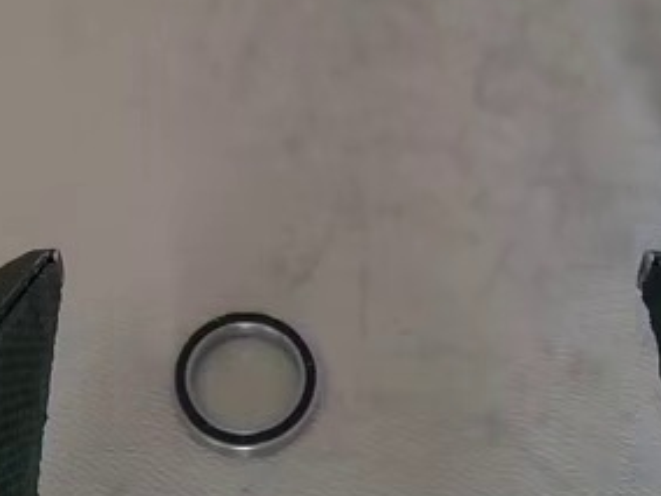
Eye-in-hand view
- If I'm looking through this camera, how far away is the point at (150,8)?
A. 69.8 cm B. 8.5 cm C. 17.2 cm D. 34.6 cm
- C.
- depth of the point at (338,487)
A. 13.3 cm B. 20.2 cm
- A.
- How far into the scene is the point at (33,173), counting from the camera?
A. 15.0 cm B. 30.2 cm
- A.
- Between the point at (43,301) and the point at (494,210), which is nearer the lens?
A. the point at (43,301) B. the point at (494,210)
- A.
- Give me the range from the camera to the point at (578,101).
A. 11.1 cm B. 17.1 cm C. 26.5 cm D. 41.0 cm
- B.
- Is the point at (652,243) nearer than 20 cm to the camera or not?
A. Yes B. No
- A.
